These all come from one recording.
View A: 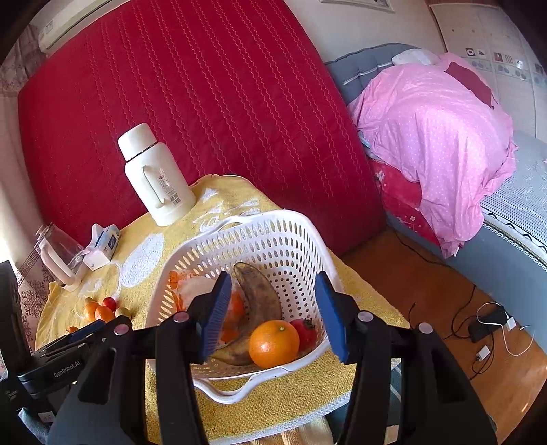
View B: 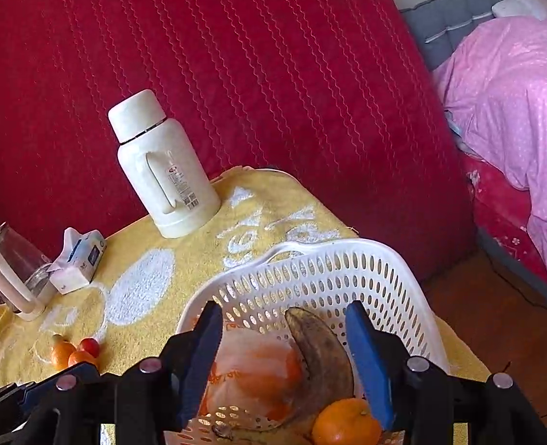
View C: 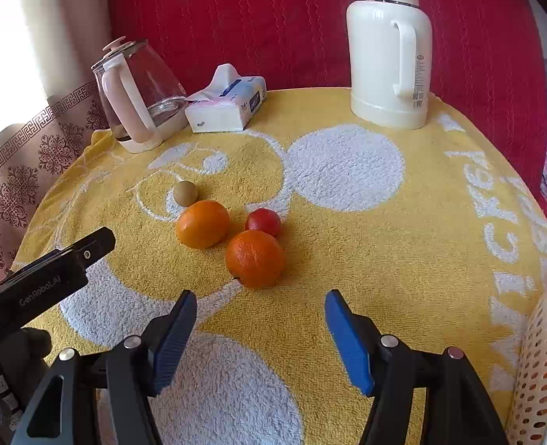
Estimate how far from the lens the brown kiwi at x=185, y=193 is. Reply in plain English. I'd estimate 22.7 cm.
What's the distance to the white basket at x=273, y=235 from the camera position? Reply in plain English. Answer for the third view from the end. About 23.3 cm.
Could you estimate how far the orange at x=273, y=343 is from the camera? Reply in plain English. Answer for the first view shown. About 12.9 cm from the camera.
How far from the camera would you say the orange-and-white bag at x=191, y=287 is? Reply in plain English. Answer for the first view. The orange-and-white bag at x=191, y=287 sits about 19.0 cm away.
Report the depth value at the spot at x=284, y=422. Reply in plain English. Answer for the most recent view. The camera is 10.4 cm from the spot at x=284, y=422.
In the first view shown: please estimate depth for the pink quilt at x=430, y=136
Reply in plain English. 62.1 cm or so.
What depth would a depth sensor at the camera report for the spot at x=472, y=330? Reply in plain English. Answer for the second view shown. I'd estimate 79.8 cm.
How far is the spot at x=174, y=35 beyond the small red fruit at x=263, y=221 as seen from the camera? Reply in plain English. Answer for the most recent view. Close to 41.0 cm.
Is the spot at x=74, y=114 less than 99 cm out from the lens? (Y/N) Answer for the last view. Y
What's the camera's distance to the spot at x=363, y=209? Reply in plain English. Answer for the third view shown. 20.0 cm from the camera.
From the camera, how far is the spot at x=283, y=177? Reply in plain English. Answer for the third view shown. Depth: 24.1 cm.
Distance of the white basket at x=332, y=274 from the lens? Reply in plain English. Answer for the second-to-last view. Close to 22.9 cm.
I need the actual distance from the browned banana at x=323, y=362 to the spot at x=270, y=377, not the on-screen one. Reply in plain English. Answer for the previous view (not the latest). Around 3.9 cm.
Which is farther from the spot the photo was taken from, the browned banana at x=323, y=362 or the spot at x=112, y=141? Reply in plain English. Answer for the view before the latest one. Farther: the spot at x=112, y=141
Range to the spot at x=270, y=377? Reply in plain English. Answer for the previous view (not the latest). 17.3 cm, roughly.
